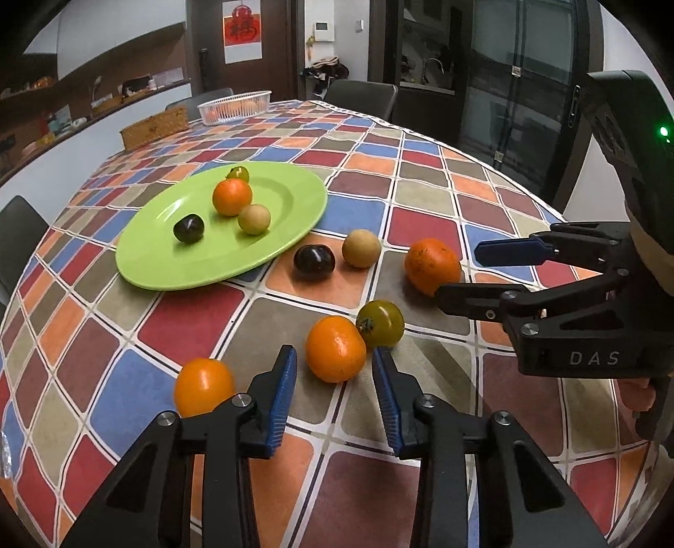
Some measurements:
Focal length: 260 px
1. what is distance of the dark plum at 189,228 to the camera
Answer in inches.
7.7 in.
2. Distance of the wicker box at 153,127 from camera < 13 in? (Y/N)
N.
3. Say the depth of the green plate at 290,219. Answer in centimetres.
21.2 cm.
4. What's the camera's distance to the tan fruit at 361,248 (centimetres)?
17.6 cm.
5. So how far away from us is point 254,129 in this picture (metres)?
0.527 m.
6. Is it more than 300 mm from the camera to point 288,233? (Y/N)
N.
